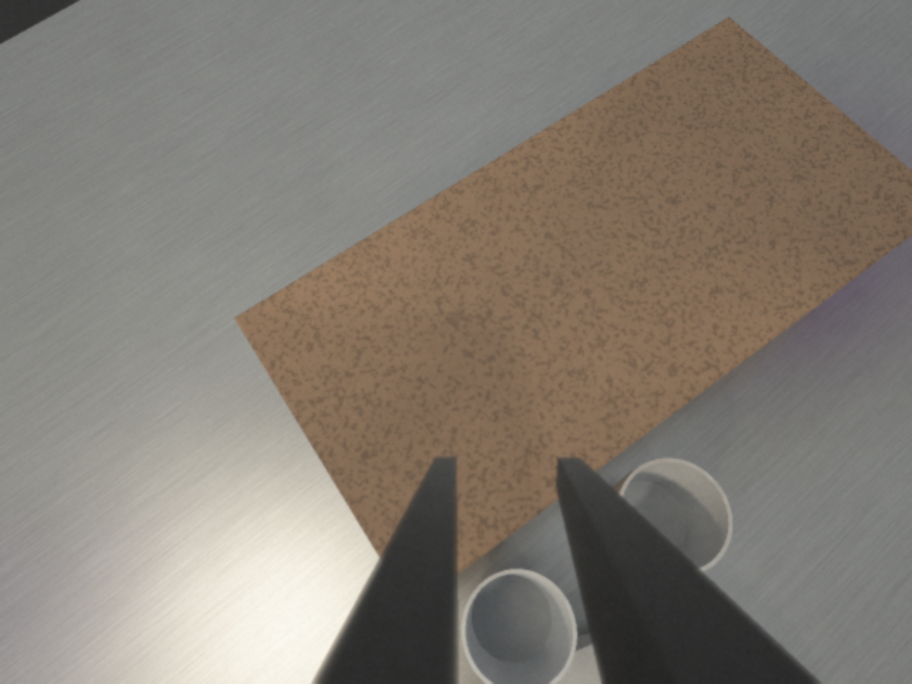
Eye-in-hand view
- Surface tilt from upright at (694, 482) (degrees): 1
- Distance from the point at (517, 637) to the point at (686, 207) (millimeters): 158
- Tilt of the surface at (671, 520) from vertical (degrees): 90
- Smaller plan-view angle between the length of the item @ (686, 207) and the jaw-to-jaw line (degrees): 35
